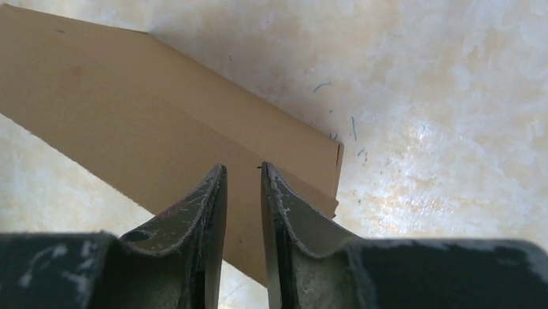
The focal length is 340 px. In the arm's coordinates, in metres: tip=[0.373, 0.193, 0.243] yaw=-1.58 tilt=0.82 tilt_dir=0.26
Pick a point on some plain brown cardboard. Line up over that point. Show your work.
Plain brown cardboard: pixel (131, 108)
Going straight down, the gripper lands at: (298, 127)
Offset right in the picture ≈ -0.079 m
Offset up in the picture ≈ 0.023 m
Picture right, in the arm's axes = (cos(yaw), sin(yaw)) = (cos(-1.58), sin(-1.58)) = (-0.009, -1.000)
Picture up, in the arm's axes = (-sin(yaw), cos(yaw)) = (1.000, -0.009)
Move = offset right × picture right + offset up × picture up = -0.079 × (-0.009, -1.000) + 0.023 × (1.000, -0.009) = (0.024, 0.079) m
Goal = tip + move = (0.373, 0.193) + (0.024, 0.079) = (0.397, 0.272) m
Distance to move = √(0.024² + 0.079²) = 0.083 m
Lined up already (within 0.02 m)? 0.083 ≥ 0.02, so no
